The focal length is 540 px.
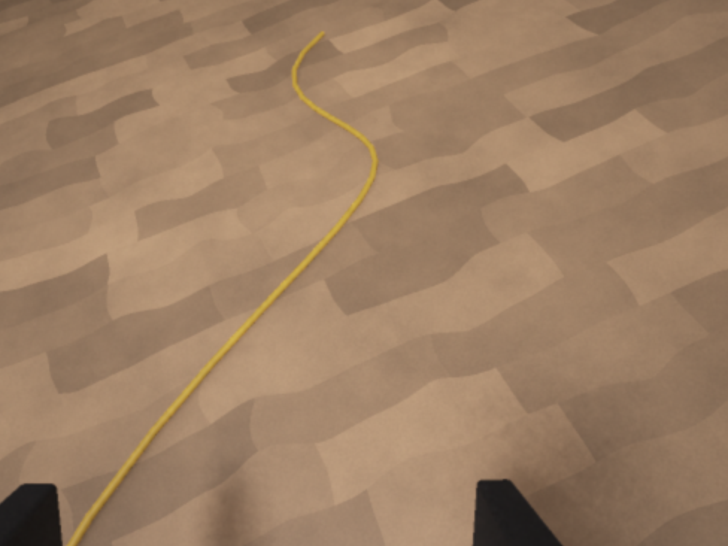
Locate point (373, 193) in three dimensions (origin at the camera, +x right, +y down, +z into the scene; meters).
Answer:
(0.004, -0.041, 0.277)

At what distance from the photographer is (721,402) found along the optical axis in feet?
0.635

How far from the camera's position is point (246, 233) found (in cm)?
27.2

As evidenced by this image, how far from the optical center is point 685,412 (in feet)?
0.633

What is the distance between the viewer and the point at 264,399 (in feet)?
0.708

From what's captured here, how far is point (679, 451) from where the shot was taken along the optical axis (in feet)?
0.608

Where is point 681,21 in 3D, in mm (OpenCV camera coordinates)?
(184, -146, 326)

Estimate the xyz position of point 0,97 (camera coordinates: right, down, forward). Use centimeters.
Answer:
(-27.0, -13.0, 38.7)

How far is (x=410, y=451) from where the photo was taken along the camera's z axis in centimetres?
19.6

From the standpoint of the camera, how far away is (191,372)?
0.746ft

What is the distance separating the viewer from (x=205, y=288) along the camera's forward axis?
254 millimetres

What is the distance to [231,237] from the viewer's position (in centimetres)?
27.2
